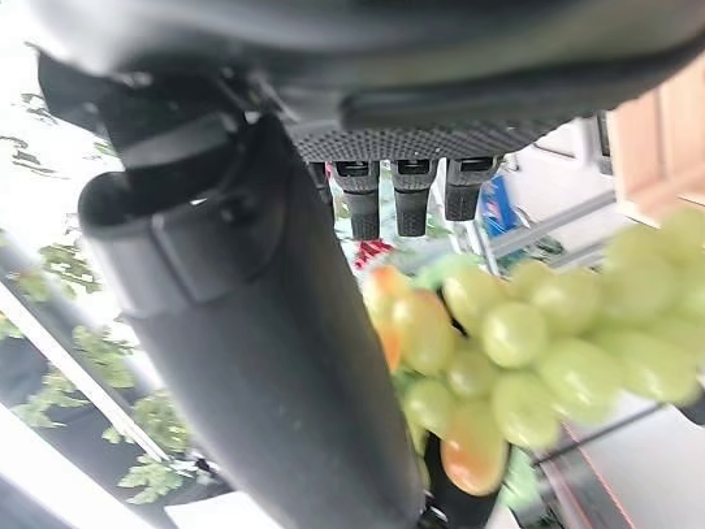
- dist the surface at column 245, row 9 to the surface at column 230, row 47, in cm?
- about 0.5 cm
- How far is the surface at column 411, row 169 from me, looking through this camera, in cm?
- about 14.0 cm
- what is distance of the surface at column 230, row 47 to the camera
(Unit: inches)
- about 1.7 in
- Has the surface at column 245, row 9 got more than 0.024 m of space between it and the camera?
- yes
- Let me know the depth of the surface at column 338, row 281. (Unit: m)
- about 0.061 m
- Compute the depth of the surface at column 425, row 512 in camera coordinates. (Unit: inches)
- about 6.9 in
